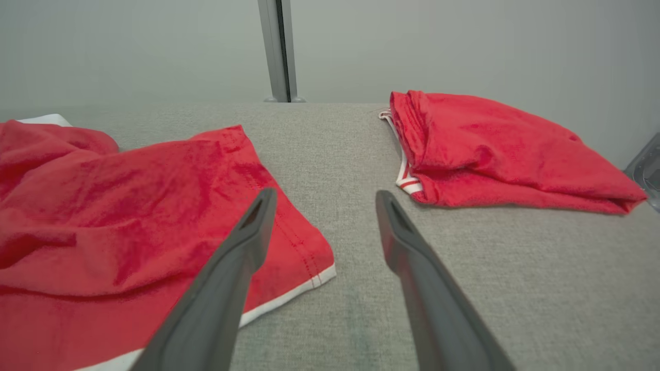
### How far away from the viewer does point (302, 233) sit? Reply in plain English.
Somewhere near 16.4 centimetres.

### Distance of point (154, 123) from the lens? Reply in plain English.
It's roughly 31.3 centimetres from the lens.

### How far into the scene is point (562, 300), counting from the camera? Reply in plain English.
14.6 centimetres or so.

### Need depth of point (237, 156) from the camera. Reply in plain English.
That's 20.2 centimetres.

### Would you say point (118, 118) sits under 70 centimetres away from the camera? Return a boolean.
true

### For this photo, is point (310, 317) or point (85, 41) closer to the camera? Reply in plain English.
Point (310, 317) is closer to the camera.

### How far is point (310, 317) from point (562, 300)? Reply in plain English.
Straight line: 15.1 centimetres.

